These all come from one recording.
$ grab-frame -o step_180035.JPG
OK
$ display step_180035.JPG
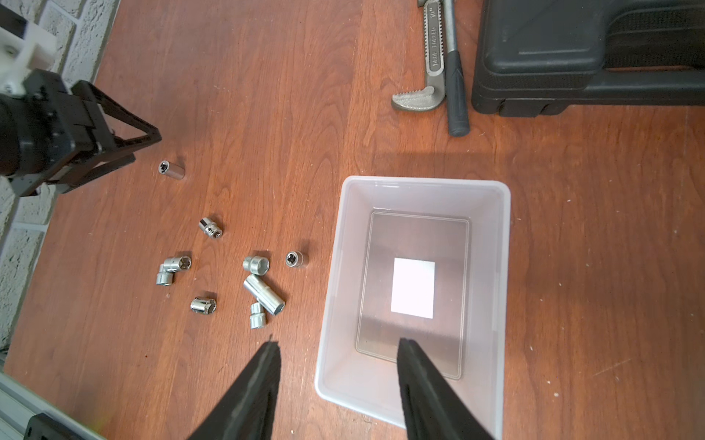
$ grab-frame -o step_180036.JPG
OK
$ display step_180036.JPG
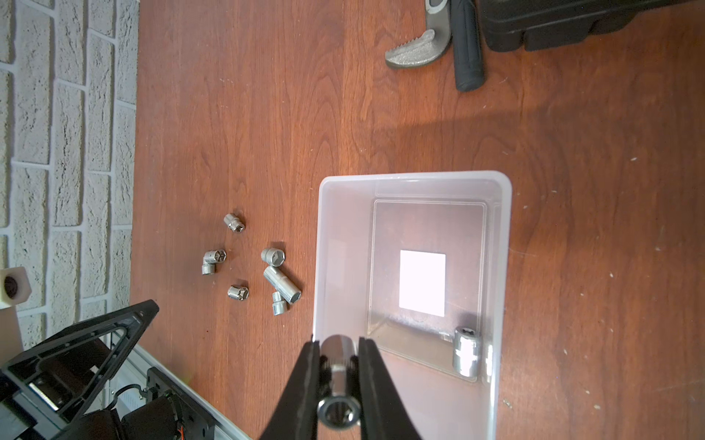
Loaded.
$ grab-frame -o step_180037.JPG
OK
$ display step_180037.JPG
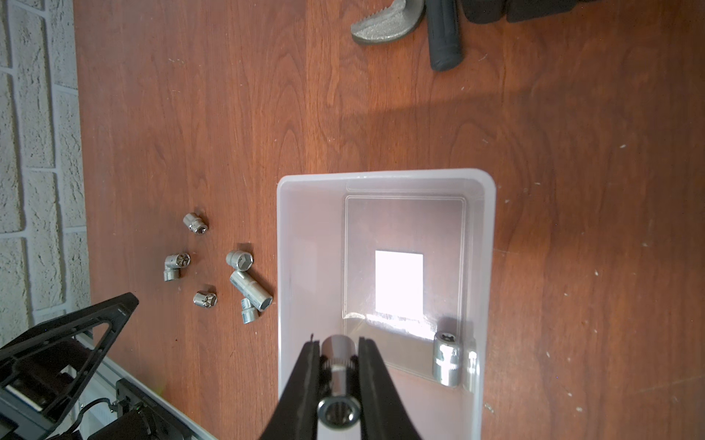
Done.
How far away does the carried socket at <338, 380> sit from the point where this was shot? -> about 7.3cm
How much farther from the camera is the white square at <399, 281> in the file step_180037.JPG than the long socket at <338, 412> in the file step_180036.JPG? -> 12.0cm
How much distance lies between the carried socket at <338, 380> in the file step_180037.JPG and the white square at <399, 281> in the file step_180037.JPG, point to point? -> about 11.9cm
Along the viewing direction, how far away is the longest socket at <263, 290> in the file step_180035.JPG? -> about 26.2cm
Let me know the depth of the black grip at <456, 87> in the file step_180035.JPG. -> about 24.0cm
